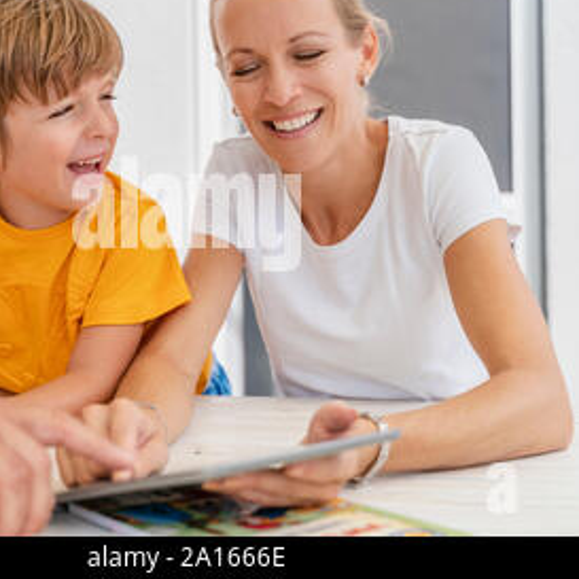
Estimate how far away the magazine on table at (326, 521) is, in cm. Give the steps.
Endpoints: (63, 506), (457, 533)
True size ≈ 26.9 cm
Size in pixels = sqrt((457 - 63)^2 + (533 - 506)^2) = 395 px
Focal length ≈ 950 px
Depth = focal length * true size / size in pixels = 950 * 26.9 / 395 = 64.7 cm
